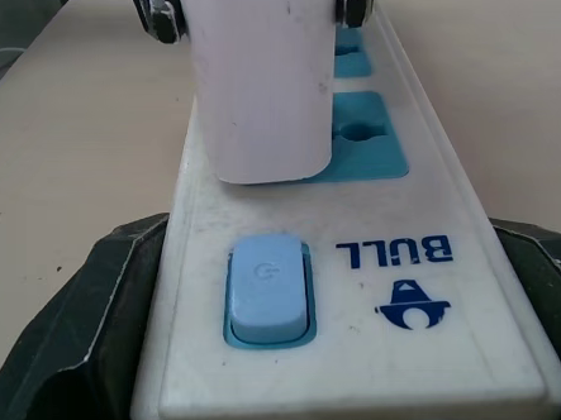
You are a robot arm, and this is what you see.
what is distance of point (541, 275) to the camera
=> Around 7.2 centimetres.
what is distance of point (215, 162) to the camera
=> Around 8.9 centimetres.
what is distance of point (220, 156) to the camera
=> Around 8.8 centimetres.
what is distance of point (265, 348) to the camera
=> Around 6.8 centimetres.
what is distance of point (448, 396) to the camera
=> Around 6.3 centimetres.
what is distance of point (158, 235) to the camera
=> Around 8.4 centimetres.
